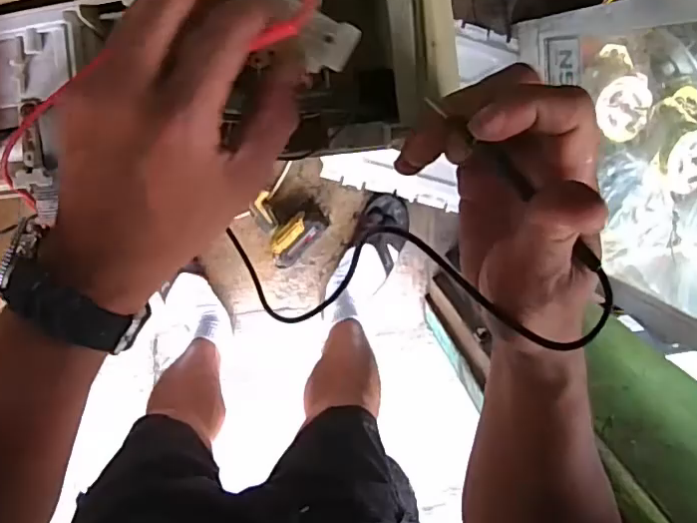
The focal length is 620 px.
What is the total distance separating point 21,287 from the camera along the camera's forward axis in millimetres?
242

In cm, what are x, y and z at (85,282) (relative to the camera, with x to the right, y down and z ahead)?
(-10.9, 1.1, 24.1)

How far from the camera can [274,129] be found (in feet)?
0.859

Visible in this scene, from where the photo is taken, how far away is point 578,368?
11.79 inches

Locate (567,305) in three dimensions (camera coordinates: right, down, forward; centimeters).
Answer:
(9.4, 2.1, 25.3)

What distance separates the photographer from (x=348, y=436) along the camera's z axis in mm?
764

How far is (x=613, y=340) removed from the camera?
32.99 inches

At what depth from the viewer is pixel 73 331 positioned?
24.6 centimetres

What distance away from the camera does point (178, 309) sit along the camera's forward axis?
3.992ft

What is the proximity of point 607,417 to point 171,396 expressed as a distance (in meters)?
0.636

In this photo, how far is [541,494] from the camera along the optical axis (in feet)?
1.108

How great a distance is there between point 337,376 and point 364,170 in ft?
1.464

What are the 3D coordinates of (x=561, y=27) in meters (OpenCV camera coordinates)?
(0.369, -0.377, 0.938)

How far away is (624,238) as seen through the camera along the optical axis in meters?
1.001
